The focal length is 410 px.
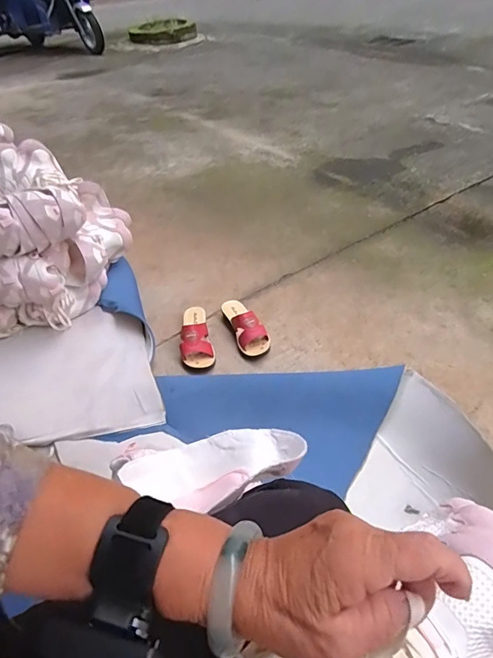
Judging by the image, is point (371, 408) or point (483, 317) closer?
point (371, 408)

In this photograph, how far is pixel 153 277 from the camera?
4.481 feet

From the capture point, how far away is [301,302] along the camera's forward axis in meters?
1.24

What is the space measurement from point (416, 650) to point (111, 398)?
0.84 metres

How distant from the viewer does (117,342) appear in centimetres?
109.5

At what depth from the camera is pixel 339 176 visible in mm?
1907

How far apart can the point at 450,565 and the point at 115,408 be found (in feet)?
2.85

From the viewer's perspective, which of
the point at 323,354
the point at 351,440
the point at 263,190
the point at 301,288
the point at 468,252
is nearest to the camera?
the point at 351,440

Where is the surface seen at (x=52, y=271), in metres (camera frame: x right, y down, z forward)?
(-0.514, -0.152, 1.089)

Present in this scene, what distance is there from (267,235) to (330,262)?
0.850 feet

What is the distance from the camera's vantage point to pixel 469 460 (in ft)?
2.59

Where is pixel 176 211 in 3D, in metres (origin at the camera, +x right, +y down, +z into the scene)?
(-0.287, -0.481, 1.690)

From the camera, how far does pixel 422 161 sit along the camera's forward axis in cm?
199.4

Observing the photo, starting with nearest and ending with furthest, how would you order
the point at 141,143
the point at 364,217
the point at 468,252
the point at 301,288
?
the point at 301,288
the point at 468,252
the point at 364,217
the point at 141,143

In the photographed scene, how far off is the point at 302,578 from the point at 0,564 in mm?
159

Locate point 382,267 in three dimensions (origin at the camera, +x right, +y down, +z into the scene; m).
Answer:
(0.446, -0.200, 1.351)

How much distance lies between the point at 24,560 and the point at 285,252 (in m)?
1.31

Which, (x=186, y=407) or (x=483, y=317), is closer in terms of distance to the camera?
(x=186, y=407)

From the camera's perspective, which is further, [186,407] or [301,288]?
[301,288]

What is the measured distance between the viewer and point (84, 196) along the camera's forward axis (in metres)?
1.24

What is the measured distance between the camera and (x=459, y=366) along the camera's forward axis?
104.5cm

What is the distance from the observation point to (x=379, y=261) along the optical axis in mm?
1382

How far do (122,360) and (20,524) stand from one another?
0.84m
